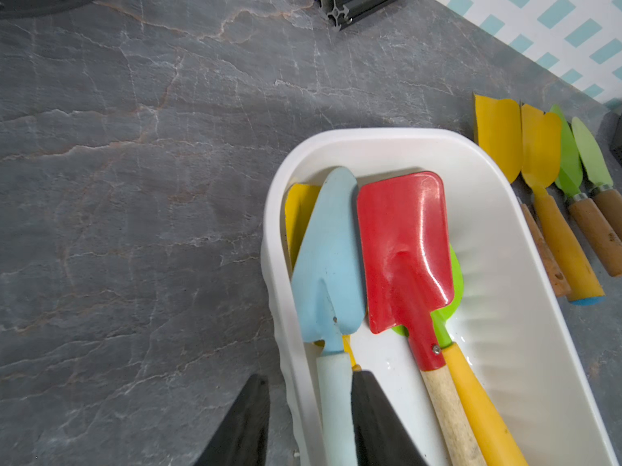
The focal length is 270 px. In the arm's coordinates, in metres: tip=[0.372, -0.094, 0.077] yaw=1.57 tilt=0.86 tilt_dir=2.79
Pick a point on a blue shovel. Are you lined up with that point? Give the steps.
Blue shovel: at (328, 253)
Spot straight below the gripper: (301, 389)
Error right in the picture ≈ 0.028 m
Error up in the picture ≈ 0.058 m
Picture right, in the arm's axes = (cos(yaw), sin(yaw)) = (cos(1.57), sin(1.57)) = (0.001, 1.000)
Picture up, in the arm's axes = (-sin(yaw), cos(yaw)) = (-1.000, 0.001)
Move = error right × picture right + error up × picture up = 0.028 × (0.001, 1.000) + 0.058 × (-1.000, 0.001) = (-0.058, 0.028) m
New position = tip + move = (0.372, -0.094) + (-0.058, 0.028) = (0.314, -0.066) m
Length of the move = √((-0.058)² + 0.028²) = 0.064 m
Lined up (within 0.02 m)? 0.064 ≥ 0.02, so no
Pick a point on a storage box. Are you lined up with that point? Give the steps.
Storage box: at (377, 137)
Spot straight below the gripper: (301, 389)
Error right in the picture ≈ 0.043 m
Error up in the picture ≈ 0.112 m
Picture right, in the arm's axes = (cos(yaw), sin(yaw)) = (cos(1.57), sin(1.57)) = (0.001, 1.000)
Picture up, in the arm's axes = (-sin(yaw), cos(yaw)) = (-1.000, 0.001)
Move = error right × picture right + error up × picture up = 0.043 × (0.001, 1.000) + 0.112 × (-1.000, 0.001) = (-0.112, 0.043) m
New position = tip + move = (0.372, -0.094) + (-0.112, 0.043) = (0.260, -0.051) m
Length of the move = √((-0.112)² + 0.043²) = 0.120 m
Lined up (within 0.02 m)? 0.120 ≥ 0.02, so no
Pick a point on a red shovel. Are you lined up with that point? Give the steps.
Red shovel: at (403, 236)
Spot straight below the gripper: (301, 389)
Error right in the picture ≈ 0.084 m
Error up in the picture ≈ 0.075 m
Picture right, in the arm's axes = (cos(yaw), sin(yaw)) = (cos(1.57), sin(1.57)) = (0.001, 1.000)
Picture up, in the arm's axes = (-sin(yaw), cos(yaw)) = (-1.000, 0.001)
Move = error right × picture right + error up × picture up = 0.084 × (0.001, 1.000) + 0.075 × (-1.000, 0.001) = (-0.075, 0.084) m
New position = tip + move = (0.372, -0.094) + (-0.075, 0.084) = (0.297, -0.010) m
Length of the move = √((-0.075)² + 0.084²) = 0.113 m
Lined up (within 0.02 m)? 0.113 ≥ 0.02, so no
